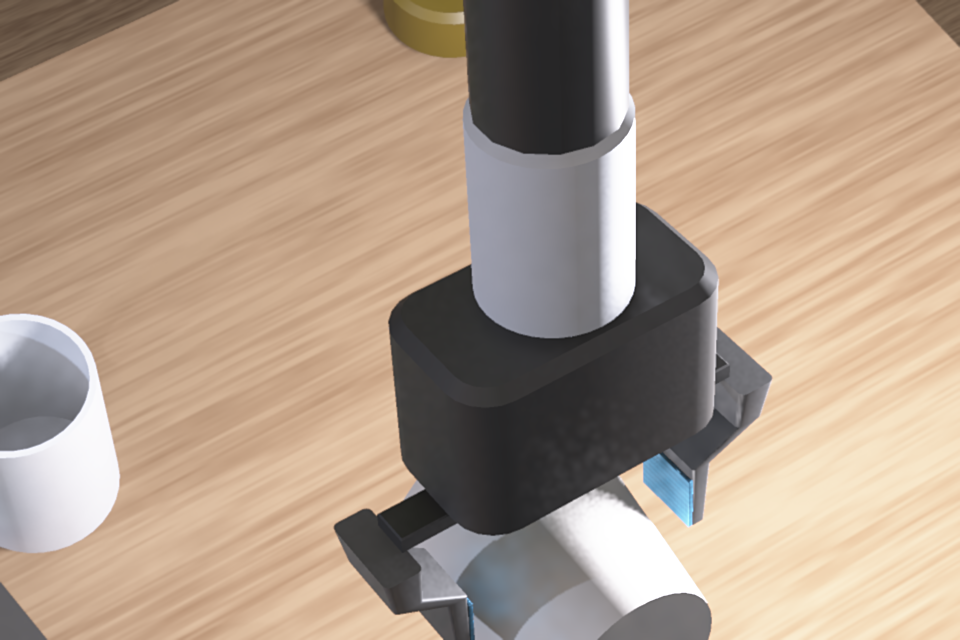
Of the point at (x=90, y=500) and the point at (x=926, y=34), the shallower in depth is the point at (x=90, y=500).
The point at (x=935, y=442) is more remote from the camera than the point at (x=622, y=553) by 16 inches.
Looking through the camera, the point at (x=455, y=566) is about 29 inches away.
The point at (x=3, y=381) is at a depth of 43 inches.
